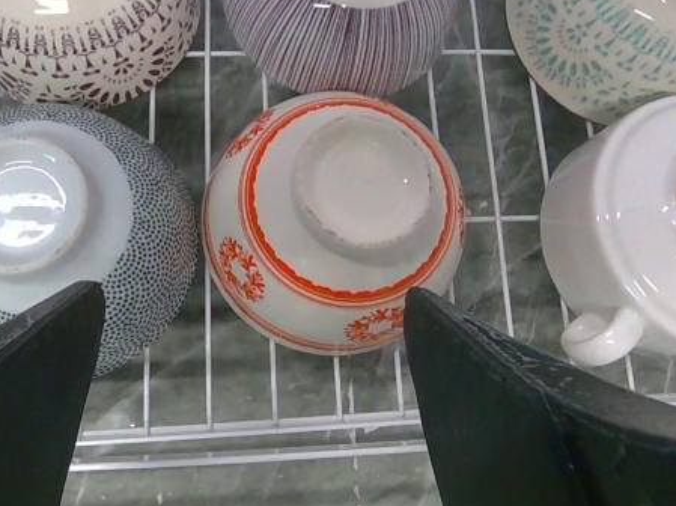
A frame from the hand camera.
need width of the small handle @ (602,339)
18 mm
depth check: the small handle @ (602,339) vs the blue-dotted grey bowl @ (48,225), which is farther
the small handle
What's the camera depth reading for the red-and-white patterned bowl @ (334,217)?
198 mm
